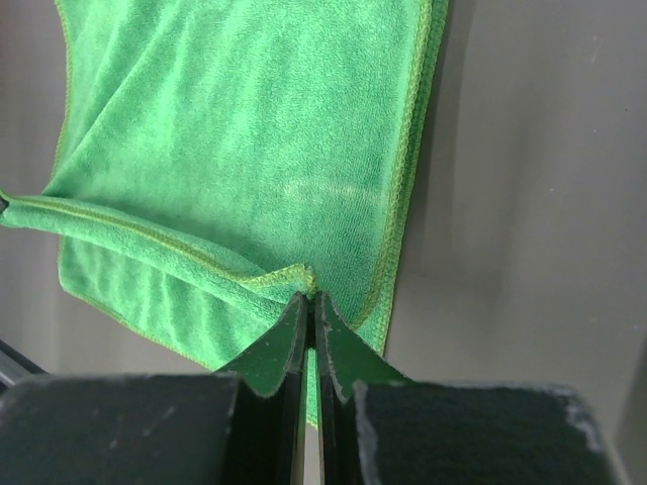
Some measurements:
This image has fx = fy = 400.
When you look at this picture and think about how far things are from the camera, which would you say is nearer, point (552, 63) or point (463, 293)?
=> point (552, 63)
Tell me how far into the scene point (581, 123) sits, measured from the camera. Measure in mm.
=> 142
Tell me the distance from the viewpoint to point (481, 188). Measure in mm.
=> 162
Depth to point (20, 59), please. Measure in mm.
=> 347
